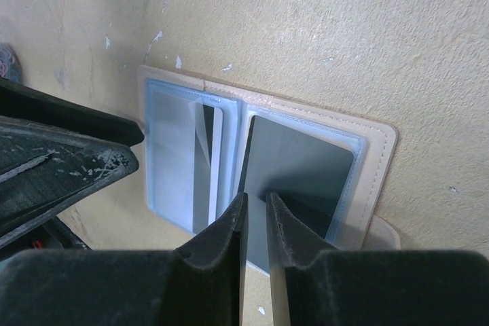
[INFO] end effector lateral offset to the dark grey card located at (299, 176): 0.021 m right
